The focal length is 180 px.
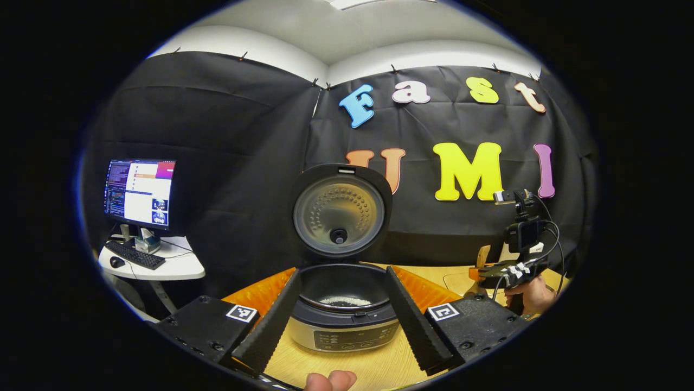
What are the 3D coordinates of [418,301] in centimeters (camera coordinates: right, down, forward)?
(4.7, 7.5, 8.3)

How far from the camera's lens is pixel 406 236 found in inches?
26.74

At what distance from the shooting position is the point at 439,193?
0.640 meters

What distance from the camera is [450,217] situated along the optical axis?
0.605 meters

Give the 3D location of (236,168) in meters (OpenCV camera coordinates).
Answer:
(-0.545, -0.161, 0.723)

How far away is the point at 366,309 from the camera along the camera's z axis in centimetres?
17.2

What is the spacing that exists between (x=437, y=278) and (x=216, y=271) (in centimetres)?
101.9

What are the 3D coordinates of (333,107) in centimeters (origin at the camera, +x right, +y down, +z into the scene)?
(-7.7, -67.1, 99.8)

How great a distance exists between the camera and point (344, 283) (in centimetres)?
34.4

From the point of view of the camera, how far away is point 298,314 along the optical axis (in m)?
0.156

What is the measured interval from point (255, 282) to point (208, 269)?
0.285 m

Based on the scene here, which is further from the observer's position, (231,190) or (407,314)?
(231,190)

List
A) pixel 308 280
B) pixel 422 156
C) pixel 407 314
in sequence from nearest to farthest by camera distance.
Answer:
pixel 407 314
pixel 308 280
pixel 422 156

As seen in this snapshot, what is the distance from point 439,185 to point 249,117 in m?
1.000

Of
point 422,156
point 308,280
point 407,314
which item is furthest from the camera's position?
point 422,156

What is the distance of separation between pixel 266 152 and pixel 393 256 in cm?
86.8

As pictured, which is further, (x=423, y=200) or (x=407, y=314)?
(x=423, y=200)

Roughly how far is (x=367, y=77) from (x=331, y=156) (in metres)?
0.683

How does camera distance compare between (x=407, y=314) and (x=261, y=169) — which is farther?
(x=261, y=169)

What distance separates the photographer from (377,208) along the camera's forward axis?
34.5cm

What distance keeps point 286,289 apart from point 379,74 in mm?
1246

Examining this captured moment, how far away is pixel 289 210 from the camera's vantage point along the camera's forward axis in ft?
0.988

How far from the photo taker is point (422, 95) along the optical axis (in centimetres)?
68.8
